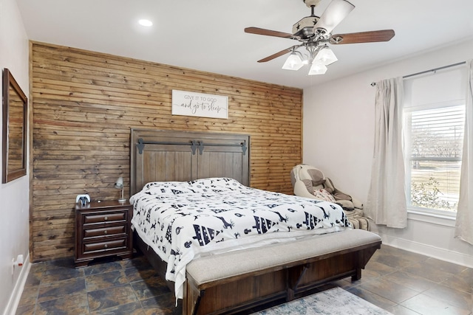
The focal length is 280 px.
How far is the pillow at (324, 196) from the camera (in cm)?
437.9
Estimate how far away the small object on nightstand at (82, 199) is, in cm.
341.0
